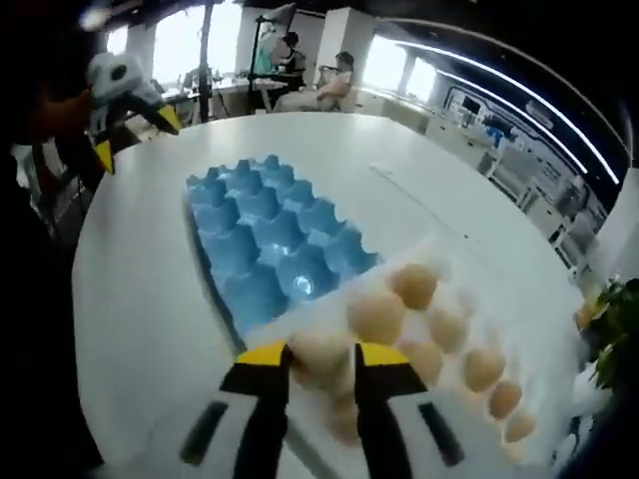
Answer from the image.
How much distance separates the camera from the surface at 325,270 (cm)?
approx. 17.9 centimetres
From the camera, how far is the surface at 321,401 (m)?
approx. 0.105 metres
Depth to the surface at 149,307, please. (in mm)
approx. 142 millimetres
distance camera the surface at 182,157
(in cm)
approx. 33.1 centimetres
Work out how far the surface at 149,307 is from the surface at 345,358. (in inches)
approx. 7.1 inches
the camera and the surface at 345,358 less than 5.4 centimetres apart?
no
